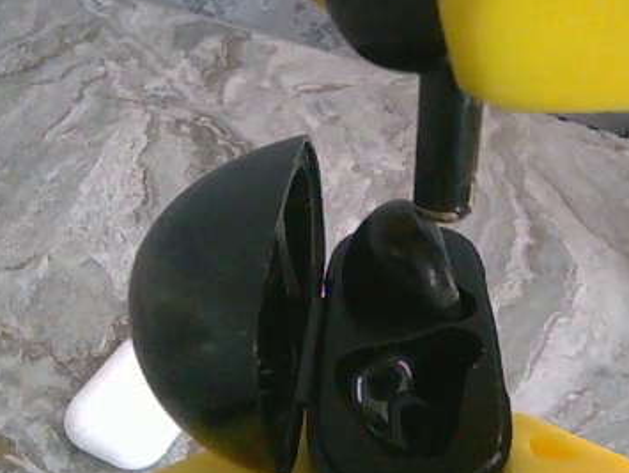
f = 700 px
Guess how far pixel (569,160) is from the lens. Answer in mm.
534 mm.
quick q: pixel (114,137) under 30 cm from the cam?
No.
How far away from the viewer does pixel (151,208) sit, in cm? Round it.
41 cm.
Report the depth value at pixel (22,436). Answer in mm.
306 mm.
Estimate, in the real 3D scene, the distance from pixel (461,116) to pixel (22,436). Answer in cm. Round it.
29 cm.
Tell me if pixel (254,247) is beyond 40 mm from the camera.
Yes.
